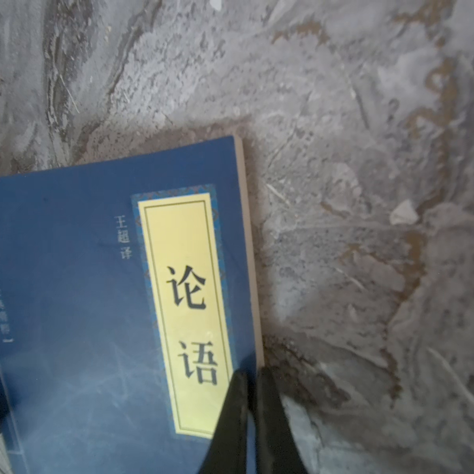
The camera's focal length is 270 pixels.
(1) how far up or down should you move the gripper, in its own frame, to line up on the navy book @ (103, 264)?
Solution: up 3.2 cm
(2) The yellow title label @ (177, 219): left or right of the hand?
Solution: left
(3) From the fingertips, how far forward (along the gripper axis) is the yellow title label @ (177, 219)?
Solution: 2.0 cm
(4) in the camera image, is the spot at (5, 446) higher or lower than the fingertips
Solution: lower
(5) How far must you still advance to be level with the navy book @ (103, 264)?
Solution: 2.4 cm
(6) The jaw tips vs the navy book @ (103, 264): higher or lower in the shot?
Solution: lower
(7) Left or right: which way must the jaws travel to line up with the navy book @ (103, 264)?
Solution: left
